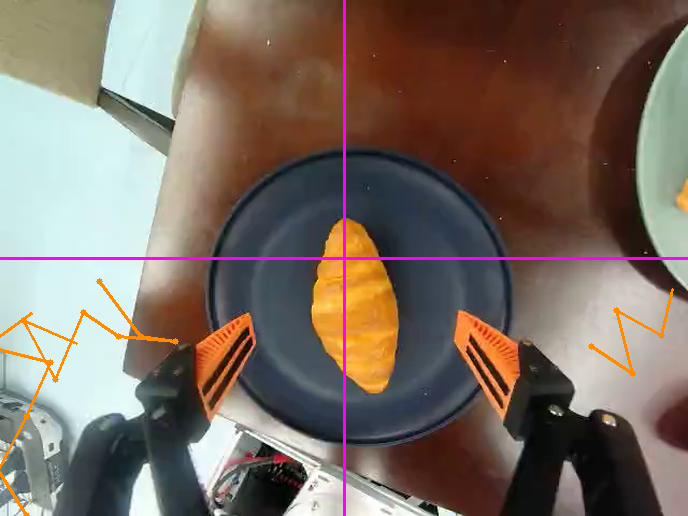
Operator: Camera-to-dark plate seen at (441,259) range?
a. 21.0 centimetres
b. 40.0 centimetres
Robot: a
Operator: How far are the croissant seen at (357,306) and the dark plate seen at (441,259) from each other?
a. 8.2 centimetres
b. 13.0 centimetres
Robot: a
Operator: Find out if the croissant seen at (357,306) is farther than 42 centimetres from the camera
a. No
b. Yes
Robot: a
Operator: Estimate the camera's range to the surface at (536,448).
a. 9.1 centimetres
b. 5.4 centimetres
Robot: a
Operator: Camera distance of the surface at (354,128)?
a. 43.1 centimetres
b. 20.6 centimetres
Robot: b
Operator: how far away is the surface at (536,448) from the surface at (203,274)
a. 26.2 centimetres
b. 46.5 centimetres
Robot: a
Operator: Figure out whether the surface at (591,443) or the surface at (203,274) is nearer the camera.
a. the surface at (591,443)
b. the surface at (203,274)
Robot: a
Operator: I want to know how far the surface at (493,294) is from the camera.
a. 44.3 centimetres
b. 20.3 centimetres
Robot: b
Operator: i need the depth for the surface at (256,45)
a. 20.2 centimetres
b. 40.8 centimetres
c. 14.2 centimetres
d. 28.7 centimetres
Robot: a
